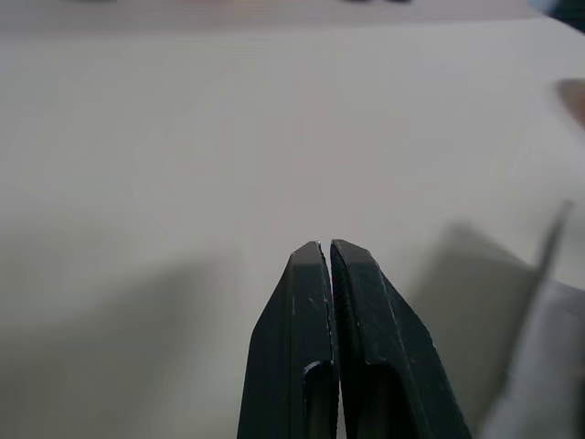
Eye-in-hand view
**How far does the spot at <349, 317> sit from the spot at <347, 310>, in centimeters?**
It's about 0.2 cm.

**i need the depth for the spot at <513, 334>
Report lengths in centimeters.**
Looks like 16.3 cm.

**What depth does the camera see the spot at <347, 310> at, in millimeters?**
Estimated at 68 mm.

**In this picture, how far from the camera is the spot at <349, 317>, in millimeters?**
The spot at <349, 317> sits about 67 mm away.

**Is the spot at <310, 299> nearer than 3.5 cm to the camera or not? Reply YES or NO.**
NO.

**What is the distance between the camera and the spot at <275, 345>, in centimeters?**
Roughly 6.2 cm.

